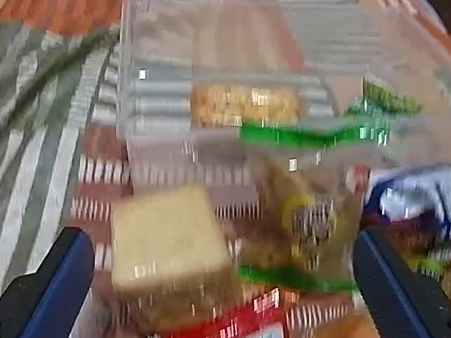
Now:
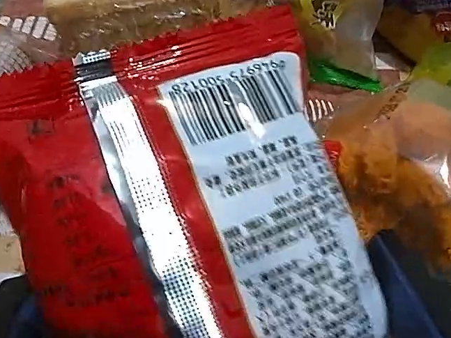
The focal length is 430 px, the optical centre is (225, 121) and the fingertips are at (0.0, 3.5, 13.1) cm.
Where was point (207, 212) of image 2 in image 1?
out of view
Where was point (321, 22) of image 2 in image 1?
[307, 261]
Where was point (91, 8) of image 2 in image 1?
[147, 289]
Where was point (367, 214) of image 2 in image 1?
out of view
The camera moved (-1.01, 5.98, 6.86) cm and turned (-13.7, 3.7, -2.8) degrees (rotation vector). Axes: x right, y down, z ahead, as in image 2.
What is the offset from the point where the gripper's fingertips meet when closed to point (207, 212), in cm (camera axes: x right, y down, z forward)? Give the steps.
In image 1: out of view, so can't triangulate
Depth ≈ 8.2 cm
Right of the camera = (x − centre x) × depth / focal length = (207 − 225) × 8.2 / 430 = -0.3 cm
Down from the camera = (y − centre y) × depth / focal length = (212 − 121) × 8.2 / 430 = 1.7 cm
From the fingertips = (right, down, depth) − fingertips = (-0.3, 1.7, 8.2) − (0.0, 3.5, 13.1) = (-0.3, -1.8, -4.9) cm
Between the fingers? no
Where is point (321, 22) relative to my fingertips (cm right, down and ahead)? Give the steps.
In image 1: (307, 261)
Lens distortion: too large to triangulate
Depth ≈ 15.5 cm
Right of the camera ≈ 3.6 cm
Down from the camera ≈ -3.7 cm
From the fingertips = (right, down, depth) − fingertips = (3.6, -3.7, 15.5) − (0.0, 3.5, 13.1) = (3.6, -7.2, 2.4) cm
Between the fingers? no
